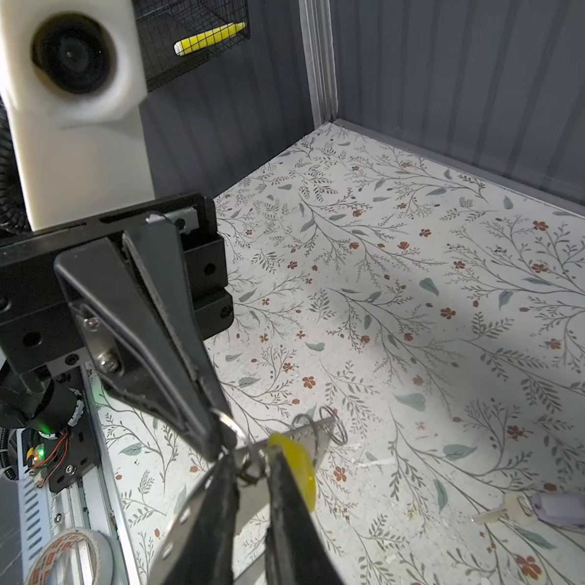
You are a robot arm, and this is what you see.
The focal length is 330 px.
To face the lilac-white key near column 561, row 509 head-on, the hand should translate 11 inches right and 8 inches down.
